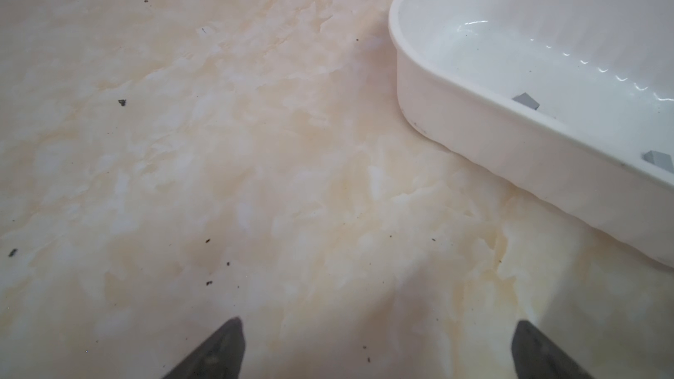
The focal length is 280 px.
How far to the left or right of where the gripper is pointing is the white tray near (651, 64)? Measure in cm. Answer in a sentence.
The horizontal offset in the image from the tool tip to the white tray near (651, 64) is 21.3 cm to the right.
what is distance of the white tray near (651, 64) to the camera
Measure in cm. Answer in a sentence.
The distance from the camera to the white tray near (651, 64) is 21.2 cm.
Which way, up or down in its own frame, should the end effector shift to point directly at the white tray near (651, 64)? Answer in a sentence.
To aim directly at the white tray near (651, 64), the end effector must shift, in its own frame, up.
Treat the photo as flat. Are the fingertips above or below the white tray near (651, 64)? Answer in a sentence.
In the photo, the fingertips are below the white tray near (651, 64).
